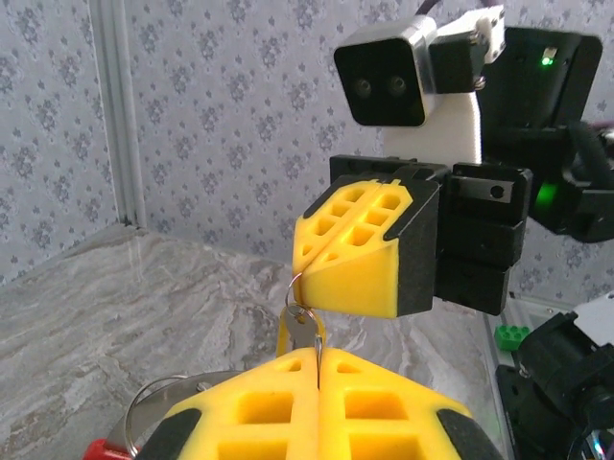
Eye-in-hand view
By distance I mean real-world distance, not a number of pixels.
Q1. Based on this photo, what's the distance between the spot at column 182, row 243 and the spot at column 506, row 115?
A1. The straight-line distance between the spot at column 182, row 243 and the spot at column 506, row 115 is 63.9 centimetres.

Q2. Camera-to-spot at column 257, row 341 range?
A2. The spot at column 257, row 341 is at a depth of 52.0 centimetres.

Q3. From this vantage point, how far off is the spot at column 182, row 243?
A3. The spot at column 182, row 243 appears at a camera distance of 73.3 centimetres.

